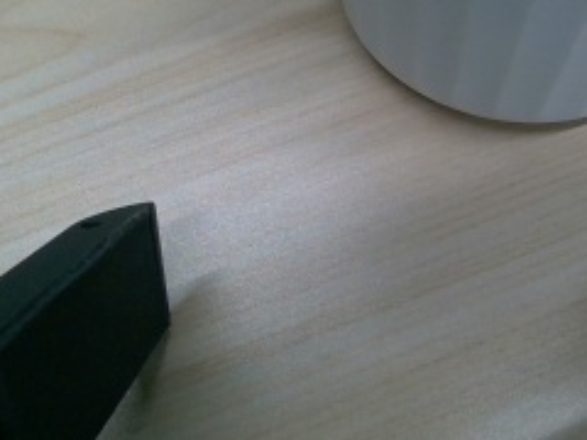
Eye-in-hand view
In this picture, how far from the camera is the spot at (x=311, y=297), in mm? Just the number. 102
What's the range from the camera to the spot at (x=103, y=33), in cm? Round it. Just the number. 13
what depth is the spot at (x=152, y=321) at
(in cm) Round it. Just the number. 9
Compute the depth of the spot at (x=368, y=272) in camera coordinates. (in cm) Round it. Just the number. 10
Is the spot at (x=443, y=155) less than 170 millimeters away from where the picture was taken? Yes.
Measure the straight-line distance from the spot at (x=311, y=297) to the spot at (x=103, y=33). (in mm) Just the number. 84
